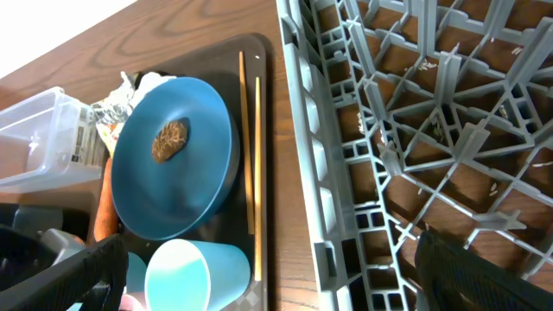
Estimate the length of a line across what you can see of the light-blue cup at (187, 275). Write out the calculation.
Real span ≈ 10.1 cm
Opposite edges: (146, 275), (250, 275)
Span in pixels = 250 - 146 = 104 px
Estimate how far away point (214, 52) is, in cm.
40.7
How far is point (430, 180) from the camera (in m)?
0.24
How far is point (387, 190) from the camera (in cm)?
26.1
